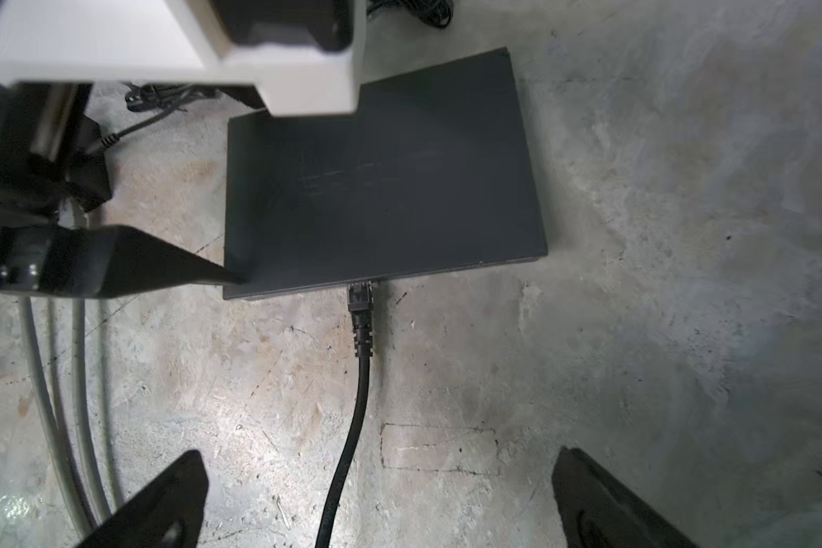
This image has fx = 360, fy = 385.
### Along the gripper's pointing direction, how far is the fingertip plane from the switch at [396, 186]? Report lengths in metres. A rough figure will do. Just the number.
0.11

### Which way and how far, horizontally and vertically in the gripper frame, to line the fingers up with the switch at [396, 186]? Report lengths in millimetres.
right by 10; up by 42

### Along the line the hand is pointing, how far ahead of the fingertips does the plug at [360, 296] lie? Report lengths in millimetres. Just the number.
88

